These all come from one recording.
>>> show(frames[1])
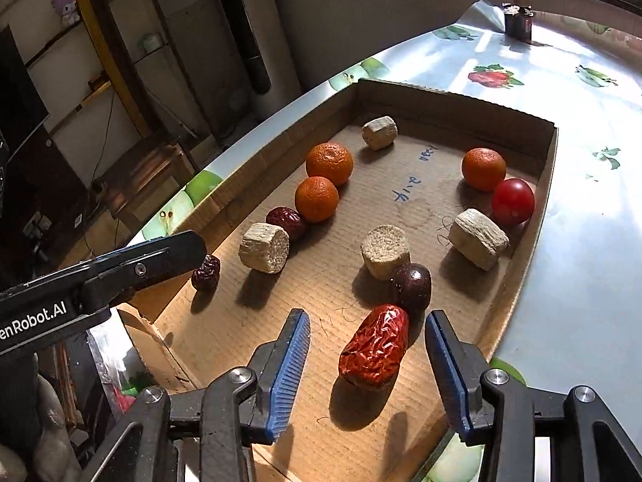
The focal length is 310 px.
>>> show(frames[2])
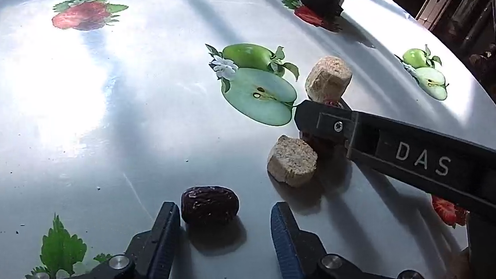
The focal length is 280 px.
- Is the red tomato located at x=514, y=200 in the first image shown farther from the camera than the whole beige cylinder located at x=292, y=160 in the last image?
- Yep
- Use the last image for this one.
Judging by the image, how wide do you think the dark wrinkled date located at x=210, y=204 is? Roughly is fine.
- Around 0.02 meters
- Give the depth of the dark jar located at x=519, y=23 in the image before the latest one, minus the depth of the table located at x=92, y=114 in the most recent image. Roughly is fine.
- 0.27 meters
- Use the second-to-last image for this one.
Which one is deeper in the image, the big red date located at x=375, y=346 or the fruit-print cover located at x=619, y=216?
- The fruit-print cover
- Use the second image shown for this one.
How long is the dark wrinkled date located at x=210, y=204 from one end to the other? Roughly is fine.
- Around 0.03 meters
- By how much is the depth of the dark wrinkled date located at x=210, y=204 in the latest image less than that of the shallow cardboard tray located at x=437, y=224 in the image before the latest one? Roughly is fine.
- 0.08 meters
